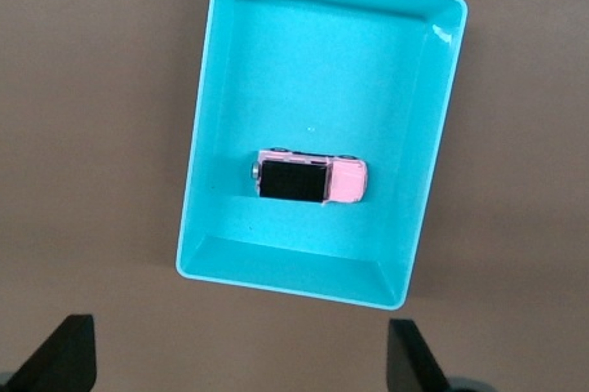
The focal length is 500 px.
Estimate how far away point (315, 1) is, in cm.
56.3
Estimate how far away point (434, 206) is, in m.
0.602
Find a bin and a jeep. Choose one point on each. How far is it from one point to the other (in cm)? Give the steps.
Bin: at (200, 132), depth ≈ 50.8 cm
Jeep: at (310, 179), depth ≈ 54.3 cm
Difference in the image plane ≈ 12.4 cm
Depth difference = 54.3 − 50.8 = 3.5 cm
Distance = √(difference in the image plane² + depth difference²) = √(12.4² + 3.5²) = 12.9 cm
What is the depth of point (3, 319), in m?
0.644
